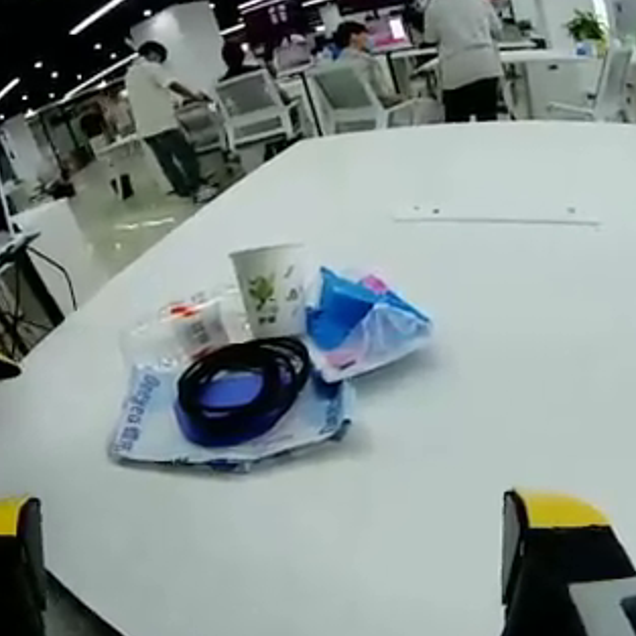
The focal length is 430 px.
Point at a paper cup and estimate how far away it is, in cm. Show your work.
Location: (271, 271)
Endpoints: (266, 249), (279, 335)
Size in the image = √((279 - 266)² + (335 - 249)²) = 87 px
True size ≈ 7.6 cm
Depth = focal length · true size / size in the image = 430 · 7.6 / 87 = 37.6 cm
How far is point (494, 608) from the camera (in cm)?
16.3
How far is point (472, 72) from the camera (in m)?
1.947
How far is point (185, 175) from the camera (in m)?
3.569
